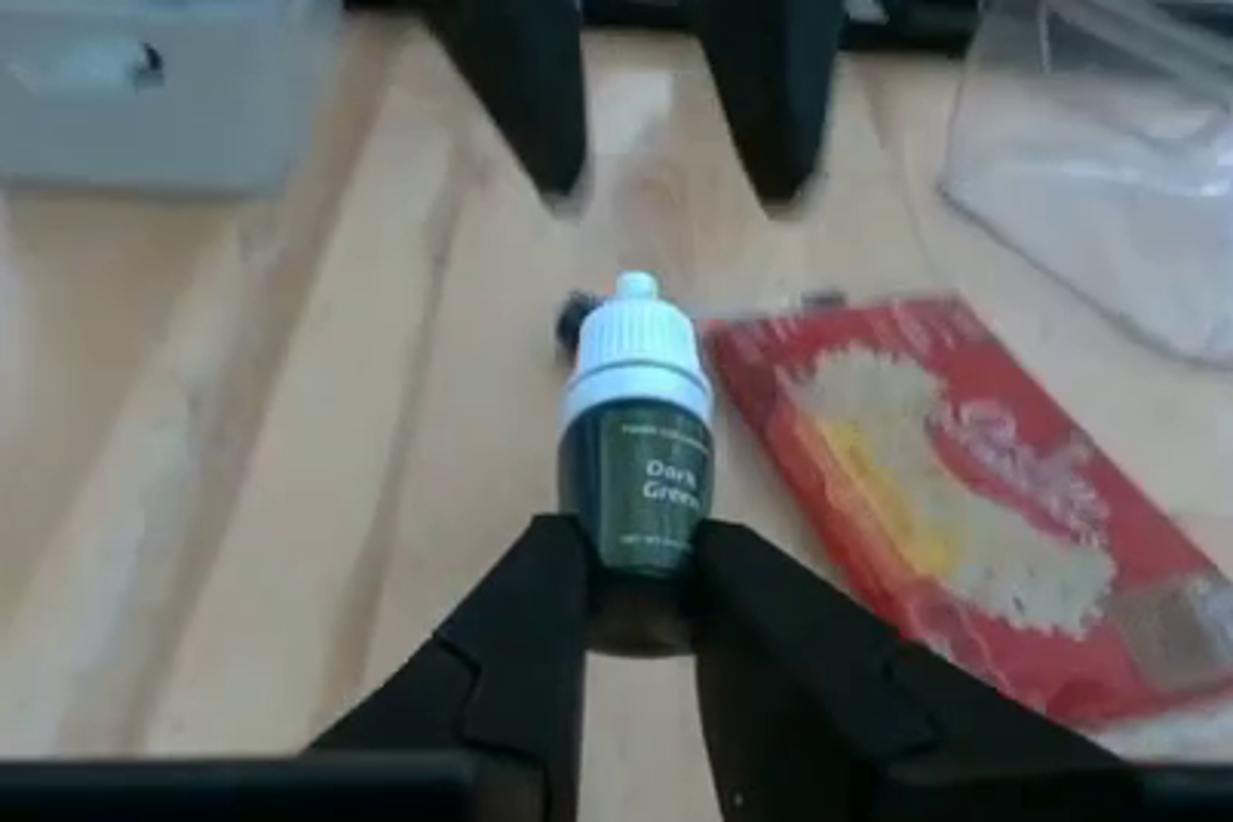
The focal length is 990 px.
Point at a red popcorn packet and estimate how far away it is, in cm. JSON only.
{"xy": [1004, 547], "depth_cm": 27.3}
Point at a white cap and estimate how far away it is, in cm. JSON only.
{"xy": [636, 338], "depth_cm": 12.4}
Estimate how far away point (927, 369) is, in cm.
33.0
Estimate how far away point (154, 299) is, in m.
0.355
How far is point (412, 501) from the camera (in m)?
0.294
